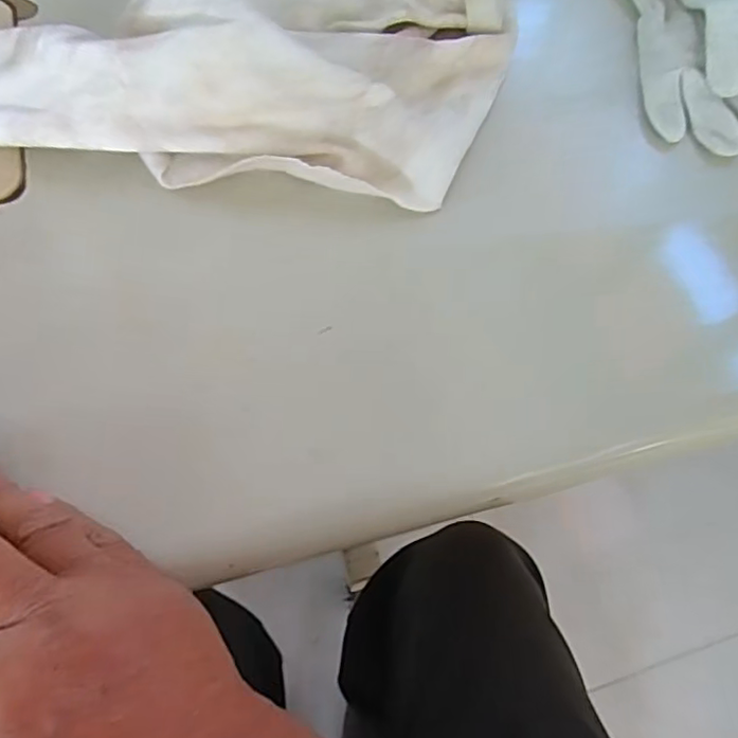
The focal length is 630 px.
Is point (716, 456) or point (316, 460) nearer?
point (316, 460)

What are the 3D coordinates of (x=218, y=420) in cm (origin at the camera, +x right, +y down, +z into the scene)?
(-7.9, 2.7, 32.9)

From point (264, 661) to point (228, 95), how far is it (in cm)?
50.2

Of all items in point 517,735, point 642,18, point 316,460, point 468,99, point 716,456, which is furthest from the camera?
point 716,456

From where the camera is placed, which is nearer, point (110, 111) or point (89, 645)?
point (89, 645)

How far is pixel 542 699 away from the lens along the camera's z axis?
0.514m

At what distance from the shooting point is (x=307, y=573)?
1038 mm

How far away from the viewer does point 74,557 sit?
9.23 inches

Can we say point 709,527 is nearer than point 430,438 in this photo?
No

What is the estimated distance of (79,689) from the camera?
7.86 inches

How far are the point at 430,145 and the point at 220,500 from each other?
0.730 feet

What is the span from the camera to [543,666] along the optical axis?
0.531m

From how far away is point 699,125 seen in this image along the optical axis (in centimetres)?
39.6

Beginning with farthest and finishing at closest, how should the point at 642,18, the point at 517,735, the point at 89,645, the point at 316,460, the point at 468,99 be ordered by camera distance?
the point at 517,735 > the point at 642,18 > the point at 468,99 > the point at 316,460 > the point at 89,645

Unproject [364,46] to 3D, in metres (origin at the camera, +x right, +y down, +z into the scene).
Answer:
(-0.003, -0.197, 0.378)

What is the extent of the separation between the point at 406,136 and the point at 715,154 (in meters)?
0.201

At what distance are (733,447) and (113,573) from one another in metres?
1.709

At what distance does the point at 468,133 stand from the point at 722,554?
5.621ft

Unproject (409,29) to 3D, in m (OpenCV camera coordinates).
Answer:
(0.026, -0.224, 0.408)

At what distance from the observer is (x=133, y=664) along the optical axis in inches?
8.27

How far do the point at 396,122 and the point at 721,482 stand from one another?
166.0 centimetres

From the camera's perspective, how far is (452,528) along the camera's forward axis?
1.954 feet

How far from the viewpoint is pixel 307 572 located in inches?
40.97
